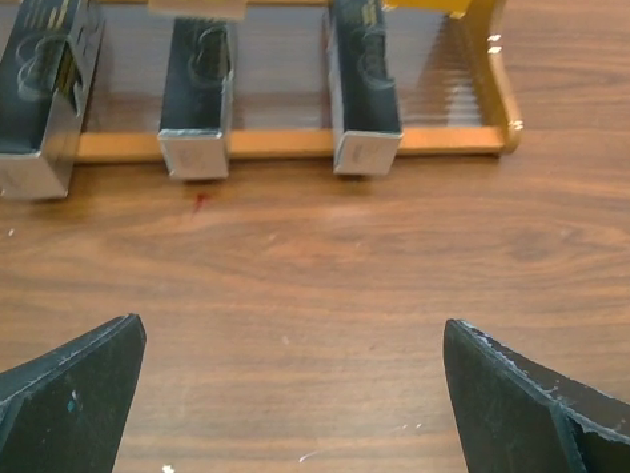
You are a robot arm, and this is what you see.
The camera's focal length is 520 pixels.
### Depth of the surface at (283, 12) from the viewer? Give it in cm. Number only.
49.1

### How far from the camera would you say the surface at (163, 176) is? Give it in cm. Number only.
40.4

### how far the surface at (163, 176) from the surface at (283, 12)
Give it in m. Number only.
0.205

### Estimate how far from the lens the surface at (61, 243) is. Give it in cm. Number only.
37.2

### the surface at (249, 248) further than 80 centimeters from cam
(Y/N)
N

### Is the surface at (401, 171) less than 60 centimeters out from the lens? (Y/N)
Y

